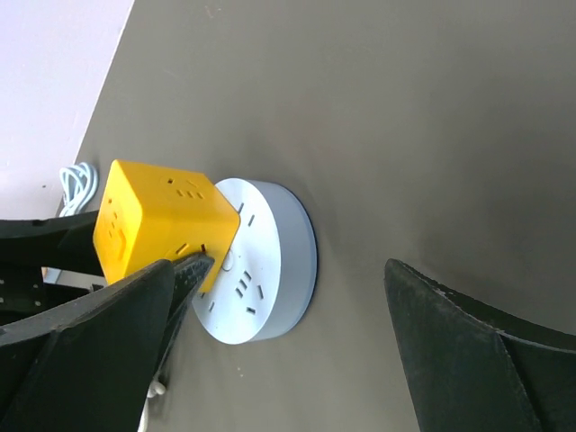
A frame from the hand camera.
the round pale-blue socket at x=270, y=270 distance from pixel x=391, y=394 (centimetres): 8.4
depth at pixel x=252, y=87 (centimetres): 25.6
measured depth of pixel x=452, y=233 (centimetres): 14.8
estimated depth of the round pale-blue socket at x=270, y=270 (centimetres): 18.8
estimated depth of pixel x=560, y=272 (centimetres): 12.0
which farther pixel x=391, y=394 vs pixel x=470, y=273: pixel x=391, y=394
